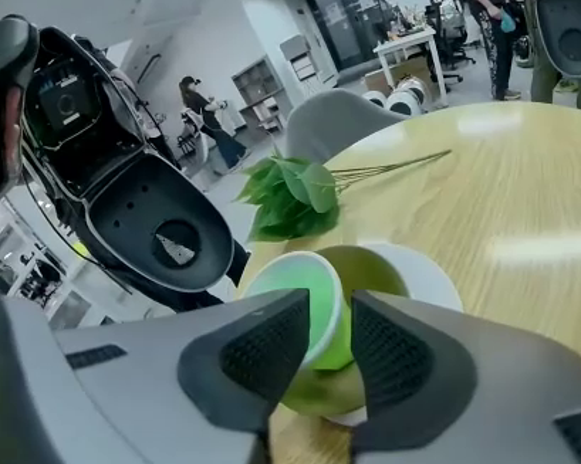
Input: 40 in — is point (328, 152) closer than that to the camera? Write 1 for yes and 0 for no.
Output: 1
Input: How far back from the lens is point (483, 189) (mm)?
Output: 178 mm.
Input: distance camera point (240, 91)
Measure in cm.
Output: 349.4 cm.
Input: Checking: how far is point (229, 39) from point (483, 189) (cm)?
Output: 439.4 cm.
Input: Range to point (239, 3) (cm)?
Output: 225.9 cm.
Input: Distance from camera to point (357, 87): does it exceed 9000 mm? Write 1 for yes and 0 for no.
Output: 0
